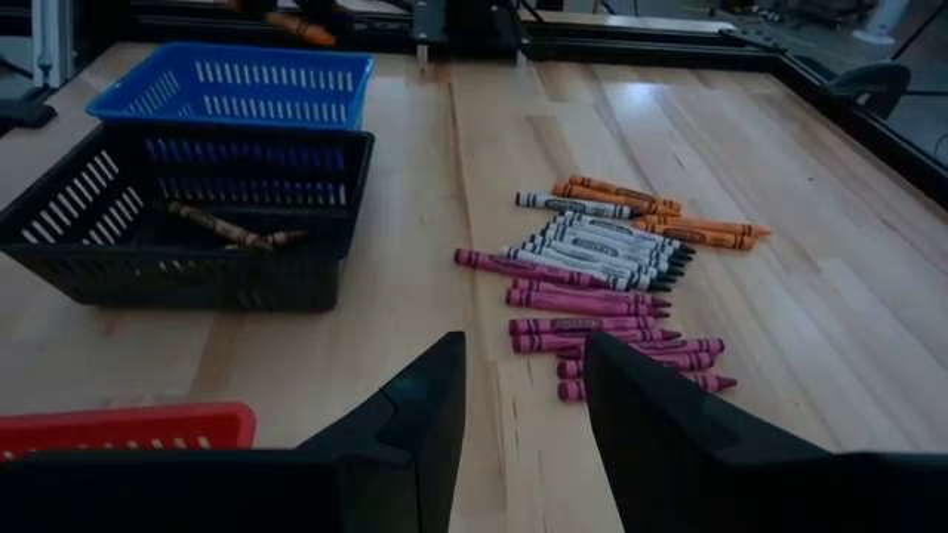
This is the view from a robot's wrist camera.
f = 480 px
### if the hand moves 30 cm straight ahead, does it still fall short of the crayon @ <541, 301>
no

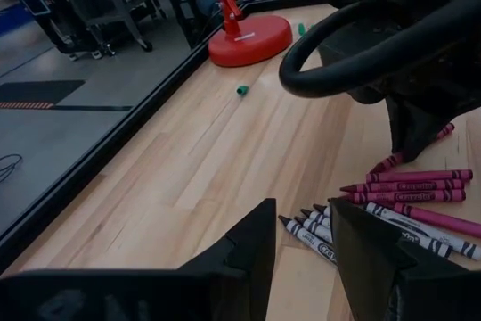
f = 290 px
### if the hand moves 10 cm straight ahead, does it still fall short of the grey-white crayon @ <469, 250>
no

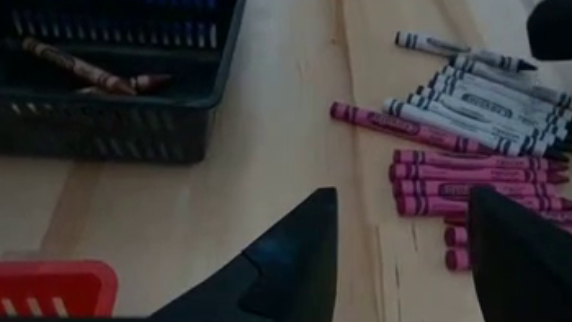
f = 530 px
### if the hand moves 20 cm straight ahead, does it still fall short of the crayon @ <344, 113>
no

